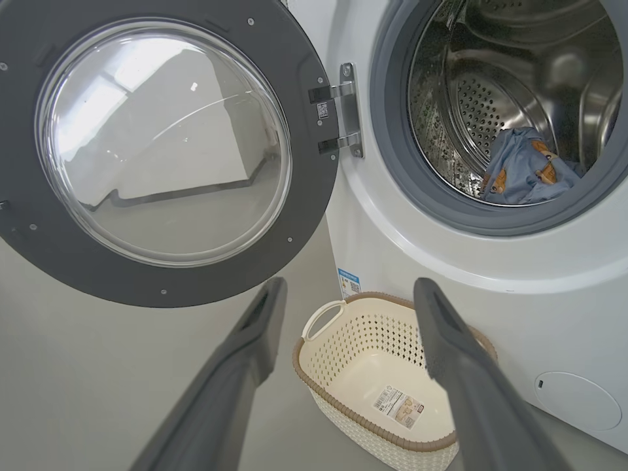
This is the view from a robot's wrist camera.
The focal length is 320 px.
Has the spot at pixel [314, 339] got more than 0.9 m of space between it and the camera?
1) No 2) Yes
1) No
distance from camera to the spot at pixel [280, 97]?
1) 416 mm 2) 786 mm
1) 416 mm
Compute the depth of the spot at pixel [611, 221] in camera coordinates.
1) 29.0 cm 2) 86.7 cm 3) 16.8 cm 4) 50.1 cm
1) 29.0 cm
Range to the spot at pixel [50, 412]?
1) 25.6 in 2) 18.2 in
1) 25.6 in
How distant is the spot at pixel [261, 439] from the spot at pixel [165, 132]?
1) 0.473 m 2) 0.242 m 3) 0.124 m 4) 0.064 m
1) 0.473 m
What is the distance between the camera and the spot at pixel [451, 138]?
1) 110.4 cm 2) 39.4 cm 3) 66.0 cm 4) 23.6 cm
3) 66.0 cm
